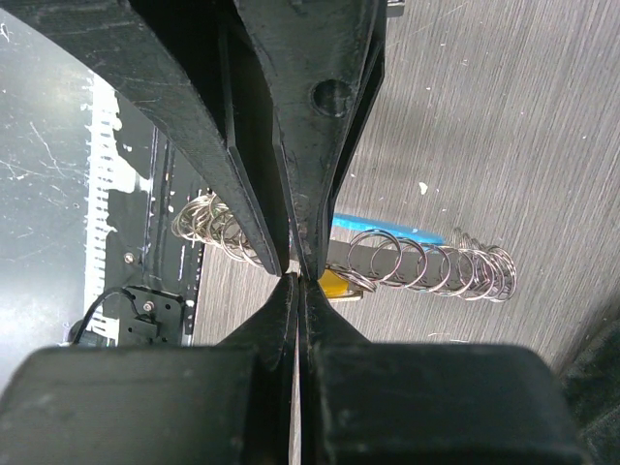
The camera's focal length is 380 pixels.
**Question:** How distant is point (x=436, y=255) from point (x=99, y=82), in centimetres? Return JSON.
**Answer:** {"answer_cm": 35.3}

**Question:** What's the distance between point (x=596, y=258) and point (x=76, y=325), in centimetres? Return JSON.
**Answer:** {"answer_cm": 53.4}

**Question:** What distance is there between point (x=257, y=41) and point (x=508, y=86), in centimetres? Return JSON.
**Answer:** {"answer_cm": 31.2}

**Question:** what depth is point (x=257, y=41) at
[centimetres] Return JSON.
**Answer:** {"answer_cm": 6.1}

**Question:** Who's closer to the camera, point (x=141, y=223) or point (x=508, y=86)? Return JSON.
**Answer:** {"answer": "point (x=508, y=86)"}

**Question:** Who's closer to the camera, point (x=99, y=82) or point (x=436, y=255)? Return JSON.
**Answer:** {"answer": "point (x=436, y=255)"}

